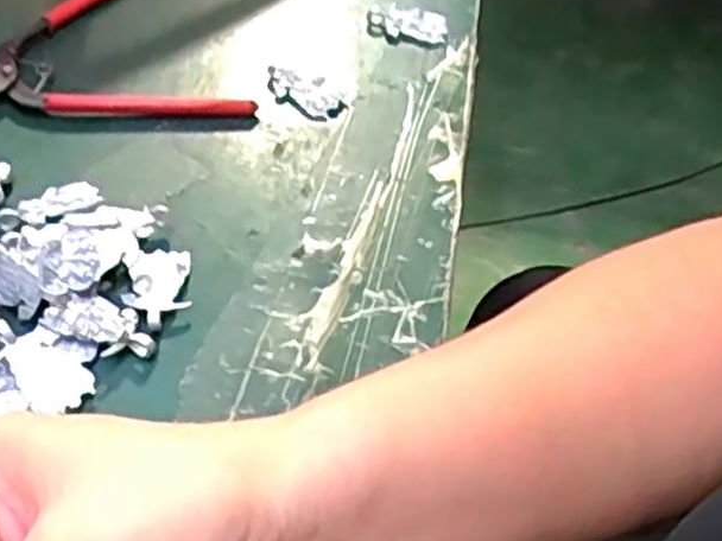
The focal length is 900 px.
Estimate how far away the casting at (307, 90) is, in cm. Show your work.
Endpoints: (267, 88), (348, 104)
Real span ≈ 4.1 cm
Span in pixels = √((348 - 267)² + (104 - 88)²) = 83 px
Depth = focal length × real span / span in pixels = 900 × 4.1 / 83 = 44.5 cm
